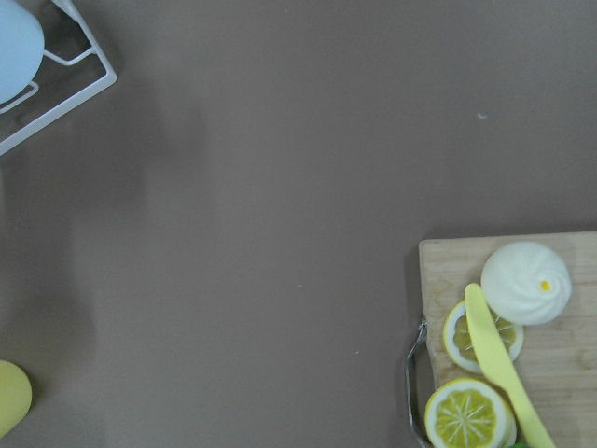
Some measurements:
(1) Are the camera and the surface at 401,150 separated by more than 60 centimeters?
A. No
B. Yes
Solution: A
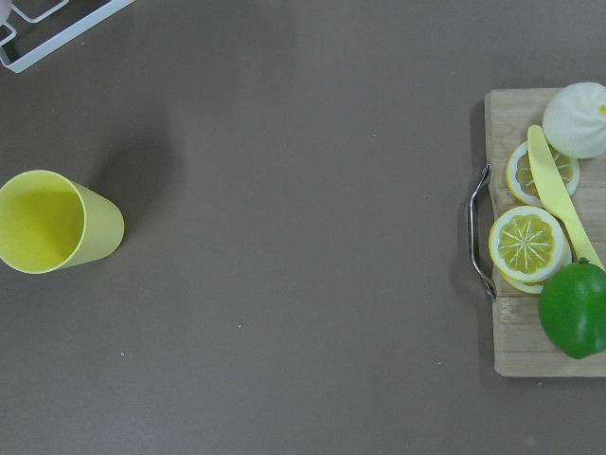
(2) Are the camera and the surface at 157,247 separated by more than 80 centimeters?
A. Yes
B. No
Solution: B
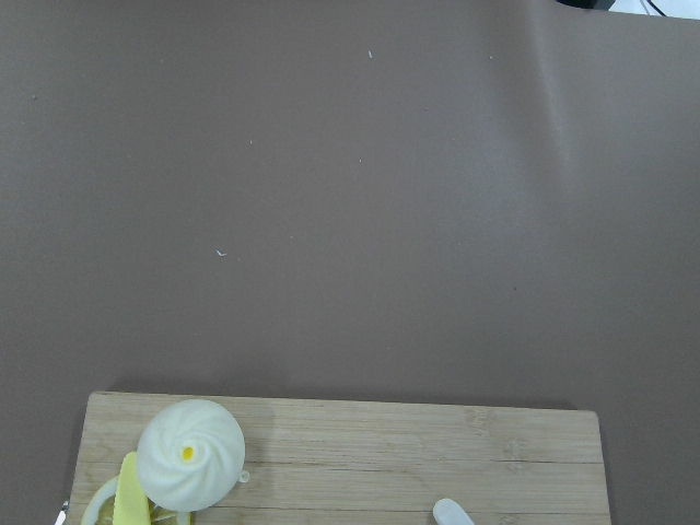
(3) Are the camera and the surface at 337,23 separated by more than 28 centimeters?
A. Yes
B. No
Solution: A
